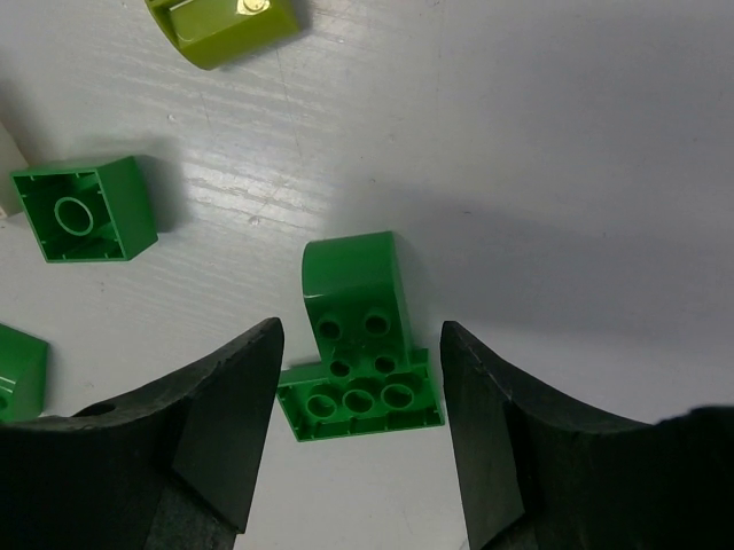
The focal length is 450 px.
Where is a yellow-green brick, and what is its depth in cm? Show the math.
Location: (224, 29)
Edges: (164, 34), (296, 34)
Span in the image = 296 − 164 = 132 px
Actual span ≈ 3.5 cm
Depth = focal length × actual span / span in the image = 450 × 3.5 / 132 = 11.9 cm
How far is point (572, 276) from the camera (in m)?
0.155
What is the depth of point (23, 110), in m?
0.150
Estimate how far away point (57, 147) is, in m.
0.154
